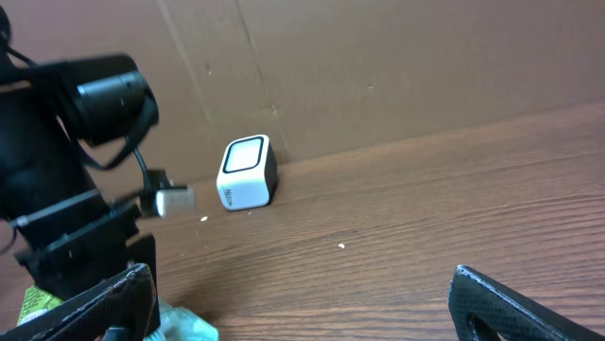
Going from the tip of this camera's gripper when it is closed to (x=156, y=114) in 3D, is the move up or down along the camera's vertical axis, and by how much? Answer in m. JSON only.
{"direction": "up", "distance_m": 0.085}

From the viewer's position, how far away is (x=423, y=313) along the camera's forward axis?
27.3cm

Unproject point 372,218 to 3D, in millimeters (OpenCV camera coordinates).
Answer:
(99, 66, 416)

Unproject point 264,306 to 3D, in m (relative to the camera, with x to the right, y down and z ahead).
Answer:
(-0.039, 0.149, 0.332)

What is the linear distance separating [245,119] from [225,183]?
175mm

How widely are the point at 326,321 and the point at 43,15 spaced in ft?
2.487

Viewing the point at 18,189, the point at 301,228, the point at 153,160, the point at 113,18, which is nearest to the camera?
the point at 18,189

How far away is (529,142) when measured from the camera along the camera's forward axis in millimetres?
469

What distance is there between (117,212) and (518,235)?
0.382 meters

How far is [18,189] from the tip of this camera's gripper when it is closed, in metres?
0.227

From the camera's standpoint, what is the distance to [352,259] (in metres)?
0.359

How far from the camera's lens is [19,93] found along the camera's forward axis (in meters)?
0.214

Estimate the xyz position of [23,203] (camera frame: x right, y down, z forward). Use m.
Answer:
(-0.193, 0.024, 0.212)

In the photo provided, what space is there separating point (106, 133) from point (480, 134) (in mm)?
555

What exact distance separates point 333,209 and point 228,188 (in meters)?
0.186

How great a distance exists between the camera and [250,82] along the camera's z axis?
0.605 m

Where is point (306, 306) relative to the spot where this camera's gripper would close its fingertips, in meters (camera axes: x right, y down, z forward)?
(0.007, 0.107, 0.221)

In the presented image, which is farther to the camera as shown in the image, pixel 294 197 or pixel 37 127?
pixel 294 197

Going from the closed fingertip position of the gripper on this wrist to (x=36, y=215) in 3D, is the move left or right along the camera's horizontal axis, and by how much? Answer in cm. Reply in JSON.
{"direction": "left", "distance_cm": 18.5}

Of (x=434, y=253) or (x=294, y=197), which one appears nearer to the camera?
(x=434, y=253)

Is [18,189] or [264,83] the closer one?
[18,189]

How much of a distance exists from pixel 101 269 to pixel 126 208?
47 mm

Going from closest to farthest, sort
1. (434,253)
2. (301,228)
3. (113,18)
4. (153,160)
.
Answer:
1. (434,253)
2. (301,228)
3. (113,18)
4. (153,160)

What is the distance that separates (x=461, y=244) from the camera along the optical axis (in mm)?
330

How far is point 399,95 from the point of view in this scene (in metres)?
0.573

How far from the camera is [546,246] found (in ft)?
0.975

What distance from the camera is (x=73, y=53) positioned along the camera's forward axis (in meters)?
0.627
